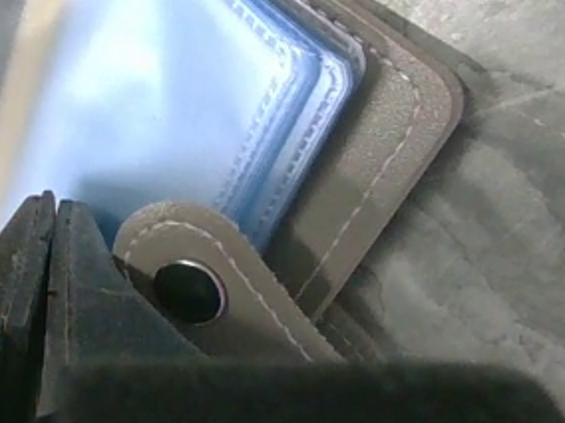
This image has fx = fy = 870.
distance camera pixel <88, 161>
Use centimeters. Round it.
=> Maybe 14 cm.
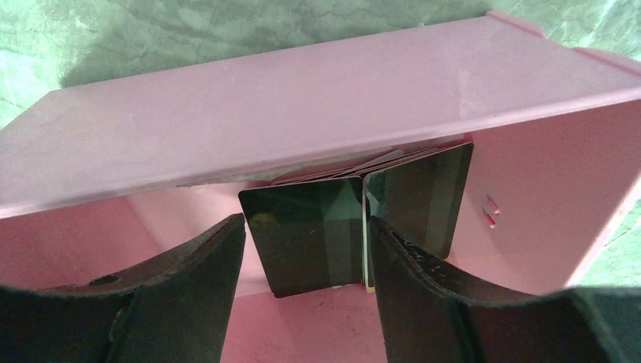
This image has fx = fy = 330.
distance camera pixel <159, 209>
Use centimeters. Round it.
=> Maybe 15 cm.
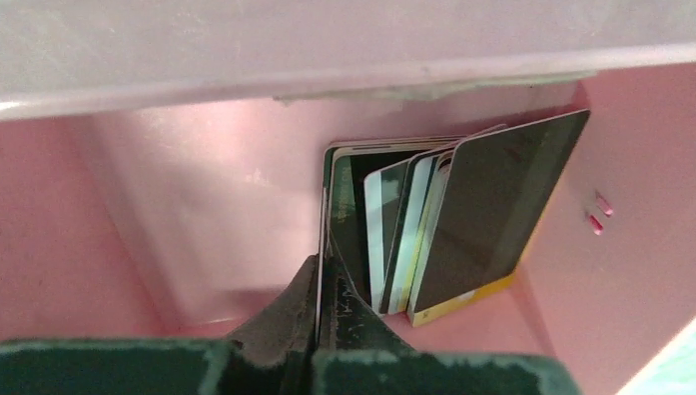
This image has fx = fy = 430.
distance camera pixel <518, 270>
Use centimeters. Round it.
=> Maybe 20 cm.
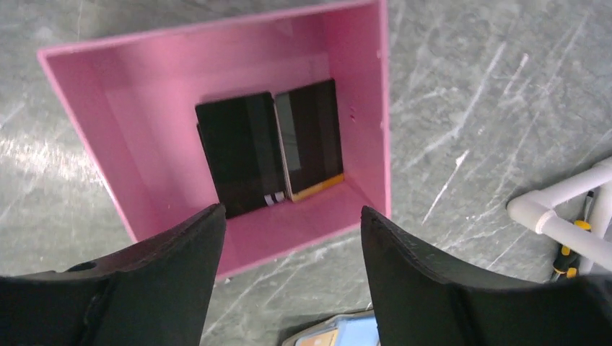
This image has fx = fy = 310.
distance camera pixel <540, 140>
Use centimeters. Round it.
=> Maybe 39 cm.
